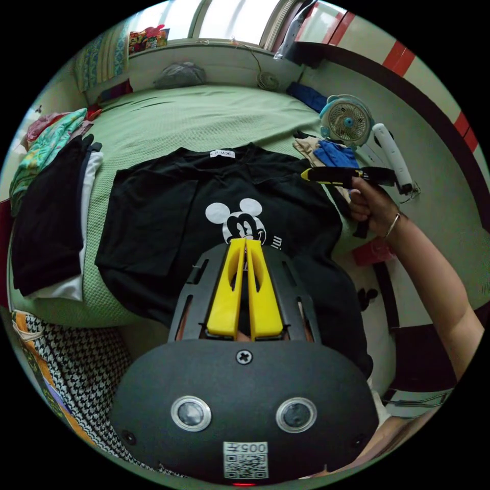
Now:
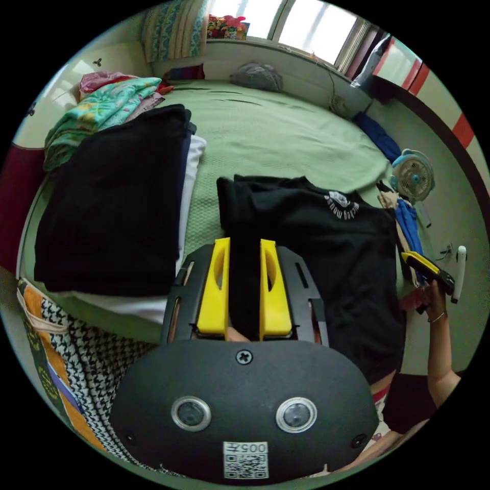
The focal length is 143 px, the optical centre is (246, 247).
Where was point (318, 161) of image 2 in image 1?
[212, 131]
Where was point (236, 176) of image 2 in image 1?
[118, 171]
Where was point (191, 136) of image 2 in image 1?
[91, 154]
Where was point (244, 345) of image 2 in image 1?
on the gripper
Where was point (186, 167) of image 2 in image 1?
[83, 179]
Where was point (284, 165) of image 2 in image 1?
[168, 146]
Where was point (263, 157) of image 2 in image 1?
[149, 147]
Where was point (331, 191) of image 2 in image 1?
[213, 151]
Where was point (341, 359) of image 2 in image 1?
on the gripper
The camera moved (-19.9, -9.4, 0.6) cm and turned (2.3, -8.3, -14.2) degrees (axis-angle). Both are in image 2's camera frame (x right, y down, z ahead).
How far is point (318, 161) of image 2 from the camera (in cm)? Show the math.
Match in image 1: (212, 131)
Lens distortion: too large to triangulate
Estimated depth ≈ 39.0 cm
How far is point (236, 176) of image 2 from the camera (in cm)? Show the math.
Match in image 1: (118, 171)
Lens distortion: too large to triangulate
Estimated depth ≈ 27.0 cm
